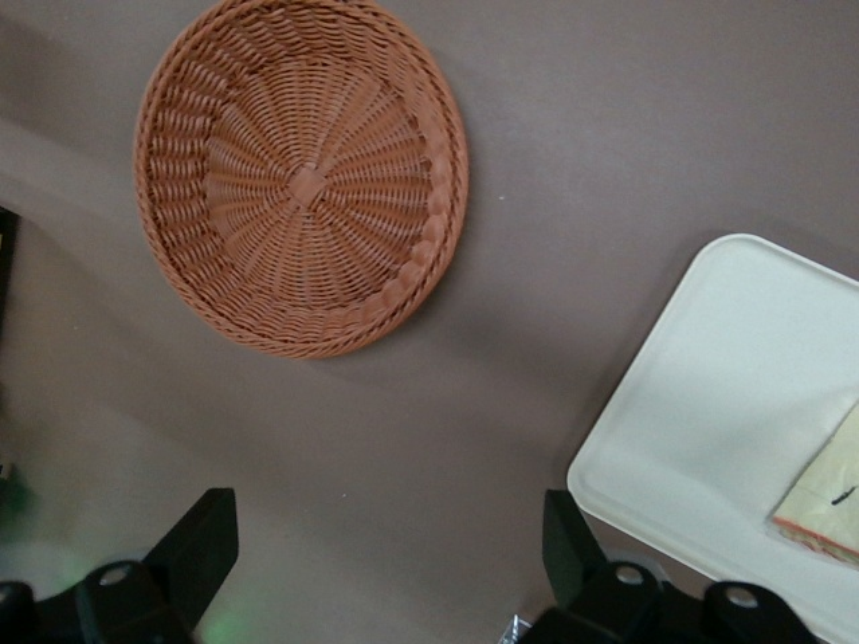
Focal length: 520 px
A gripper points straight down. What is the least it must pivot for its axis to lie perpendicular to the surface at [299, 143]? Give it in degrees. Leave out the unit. 4
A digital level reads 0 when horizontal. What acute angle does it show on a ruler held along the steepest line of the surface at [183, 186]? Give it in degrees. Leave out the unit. 60
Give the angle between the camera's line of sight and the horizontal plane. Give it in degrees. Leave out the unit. 73
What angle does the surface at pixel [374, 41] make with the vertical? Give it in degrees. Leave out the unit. 32
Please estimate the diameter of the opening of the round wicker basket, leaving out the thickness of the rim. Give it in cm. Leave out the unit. 27.4
